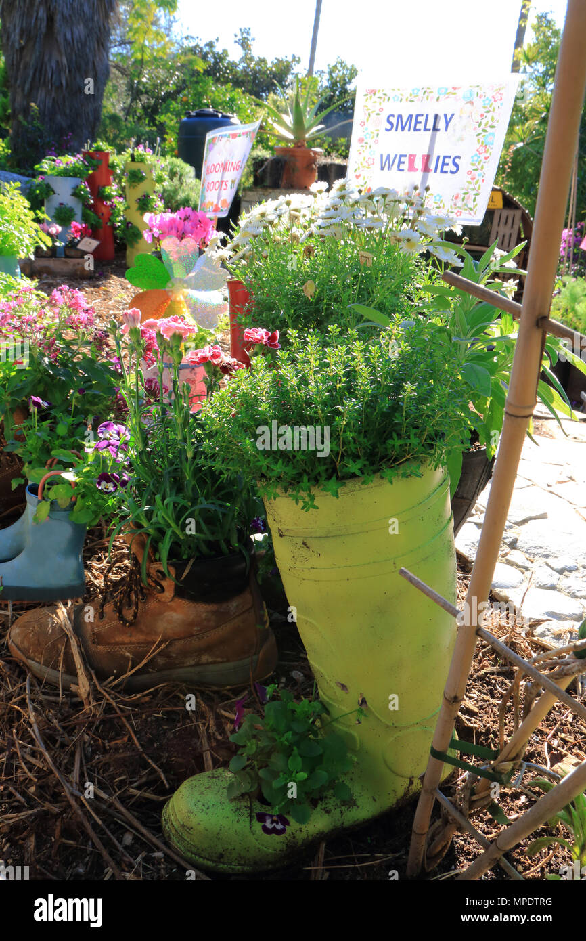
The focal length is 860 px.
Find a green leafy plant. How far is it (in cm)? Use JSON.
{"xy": [347, 405], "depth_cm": 75.7}
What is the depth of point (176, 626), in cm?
98.4
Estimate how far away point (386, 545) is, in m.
0.80
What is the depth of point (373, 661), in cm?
82.0
